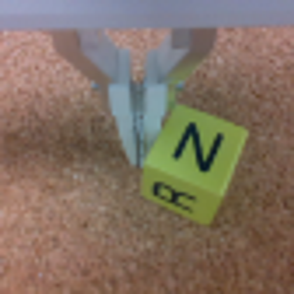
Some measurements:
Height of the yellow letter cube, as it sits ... 4 centimetres
